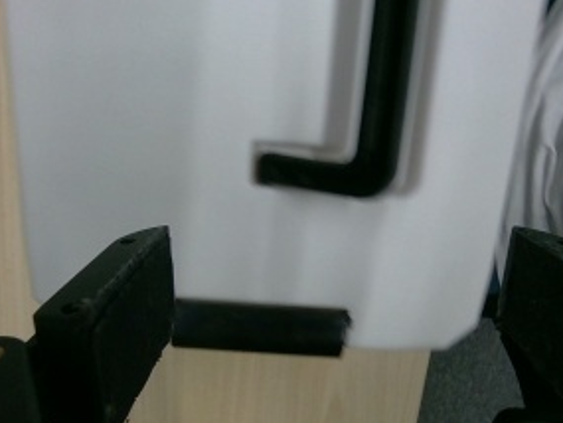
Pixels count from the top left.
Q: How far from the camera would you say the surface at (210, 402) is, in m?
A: Around 0.341 m.
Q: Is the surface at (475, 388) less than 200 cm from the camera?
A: Yes.
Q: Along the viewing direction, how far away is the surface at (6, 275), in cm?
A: Around 32.0 cm.
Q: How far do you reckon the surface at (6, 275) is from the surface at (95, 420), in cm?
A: Around 30.3 cm.
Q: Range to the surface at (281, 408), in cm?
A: Around 34.1 cm.
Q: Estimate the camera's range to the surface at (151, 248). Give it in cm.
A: Around 8.8 cm.
